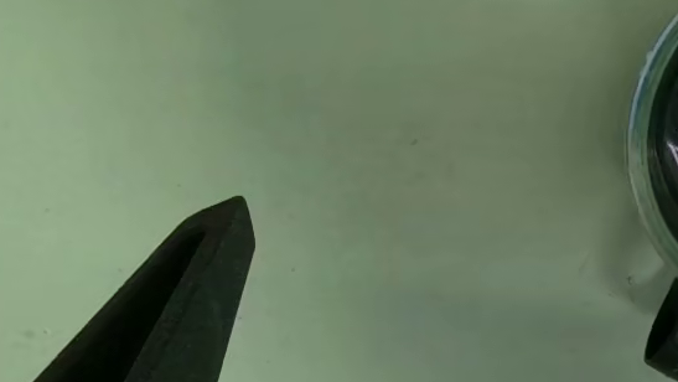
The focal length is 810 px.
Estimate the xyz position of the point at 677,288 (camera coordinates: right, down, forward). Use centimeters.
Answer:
(7.5, 2.1, 16.9)

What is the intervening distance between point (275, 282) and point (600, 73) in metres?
0.107

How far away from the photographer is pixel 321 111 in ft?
0.734

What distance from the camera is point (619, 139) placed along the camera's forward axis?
0.196m

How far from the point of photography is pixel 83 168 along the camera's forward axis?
0.252 m

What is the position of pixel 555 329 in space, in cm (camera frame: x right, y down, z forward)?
(5.8, 3.7, 20.8)

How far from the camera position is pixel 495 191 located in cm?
20.9

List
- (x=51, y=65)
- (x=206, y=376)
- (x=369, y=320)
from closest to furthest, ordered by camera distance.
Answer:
(x=206, y=376), (x=369, y=320), (x=51, y=65)

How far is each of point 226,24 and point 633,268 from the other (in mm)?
127

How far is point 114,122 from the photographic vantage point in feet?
0.808

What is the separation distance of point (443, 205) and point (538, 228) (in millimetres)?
26

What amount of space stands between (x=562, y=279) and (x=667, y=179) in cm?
5.7

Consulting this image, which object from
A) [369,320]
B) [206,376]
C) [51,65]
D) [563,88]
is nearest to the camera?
[206,376]

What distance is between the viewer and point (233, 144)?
234mm

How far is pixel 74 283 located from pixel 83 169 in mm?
35

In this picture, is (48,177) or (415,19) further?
(48,177)

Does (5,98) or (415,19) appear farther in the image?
(5,98)

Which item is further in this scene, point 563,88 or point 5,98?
point 5,98

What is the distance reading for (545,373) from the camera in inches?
8.30

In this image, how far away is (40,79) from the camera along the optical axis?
0.253 m

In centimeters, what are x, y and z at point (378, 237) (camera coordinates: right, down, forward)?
(1.1, 1.3, 22.3)

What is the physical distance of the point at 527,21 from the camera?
20.1 cm

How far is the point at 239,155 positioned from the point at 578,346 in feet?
0.352
